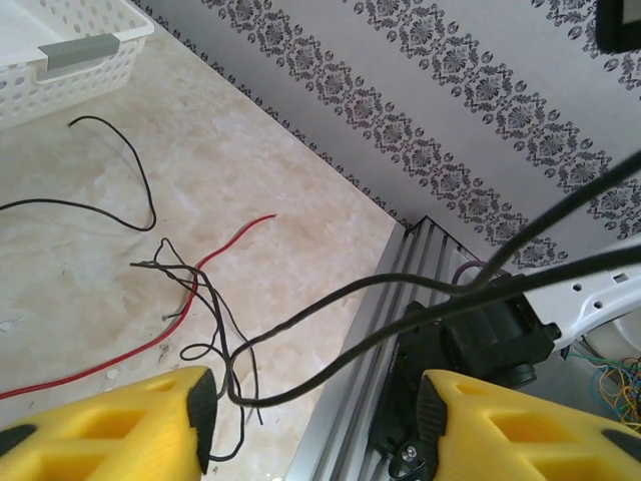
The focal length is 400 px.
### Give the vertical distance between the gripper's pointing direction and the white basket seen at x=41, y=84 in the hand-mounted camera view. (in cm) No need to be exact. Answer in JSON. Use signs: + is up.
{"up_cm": 5}

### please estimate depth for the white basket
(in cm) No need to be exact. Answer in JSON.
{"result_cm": 32}

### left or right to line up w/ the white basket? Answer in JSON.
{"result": "left"}

